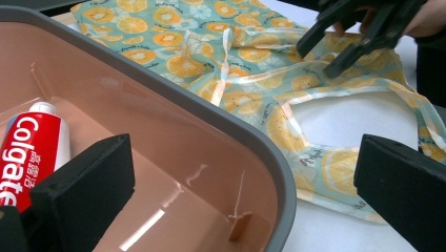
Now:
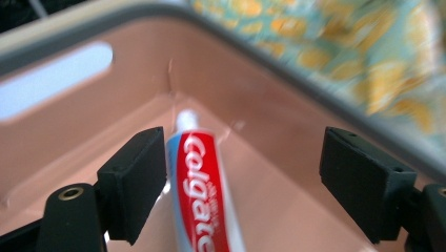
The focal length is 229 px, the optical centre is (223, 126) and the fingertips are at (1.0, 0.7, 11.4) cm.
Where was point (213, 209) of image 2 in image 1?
[28, 173]
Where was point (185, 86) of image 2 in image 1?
[58, 90]
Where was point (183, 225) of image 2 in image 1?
out of view
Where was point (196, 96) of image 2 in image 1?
[69, 98]
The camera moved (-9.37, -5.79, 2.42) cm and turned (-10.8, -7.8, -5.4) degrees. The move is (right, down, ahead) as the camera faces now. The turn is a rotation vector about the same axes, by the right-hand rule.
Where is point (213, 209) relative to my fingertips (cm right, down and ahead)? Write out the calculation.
Same point in image 1: (28, 173)
Lens distortion: small
Without the rotation = (28, 173) rotated by (10.8, 7.8, 5.4) degrees = (77, 112)
Disparity in x = 77 - 213 = -136 px
Pixels from centre = 77 - 223 = -146 px
Depth = (focal length · move right - pixels from centre · move ahead) / disparity = (229 · (-9.37) - (-146) · 2.42) / (-136) = (-2145.73 - (-353.32)) / (-136) = -1792.41 / (-136) = 13.2 cm
Right of the camera = (x - centre x) · depth / focal length = (213 - 223) · 13.2 / 229 = -0.6 cm
Down from the camera = (y - centre y) · depth / focal length = (209 - 126) · 13.2 / 229 = 4.8 cm
Offset = (right, down, depth) - fingertips = (-0.6, 4.8, 13.2) - (1.0, 0.7, 11.4) = (-1.6, 4.1, 1.8) cm
Would closing now pinch that exact spot? no
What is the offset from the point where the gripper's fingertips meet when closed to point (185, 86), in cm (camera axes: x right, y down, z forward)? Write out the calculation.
Same point in image 1: (58, 90)
Lens distortion: small
Without the rotation = (58, 90) rotated by (10.8, 7.8, 5.4) degrees = (100, 35)
Disparity in x = 100 - 185 = -85 px
Pixels from centre = 100 - 223 = -123 px
Depth = (focal length · move right - pixels from centre · move ahead) / disparity = (229 · (-9.37) - (-123) · 2.42) / (-85) = (-2145.73 - (-297.66)) / (-85) = -1848.07 / (-85) = 21.7 cm
Right of the camera = (x - centre x) · depth / focal length = (185 - 223) · 21.7 / 229 = -3.6 cm
Down from the camera = (y - centre y) · depth / focal length = (86 - 126) · 21.7 / 229 = -3.8 cm
Offset = (right, down, depth) - fingertips = (-3.6, -3.8, 21.7) - (1.0, 0.7, 11.4) = (-4.6, -4.5, 10.3) cm
Would closing now pinch that exact spot? no
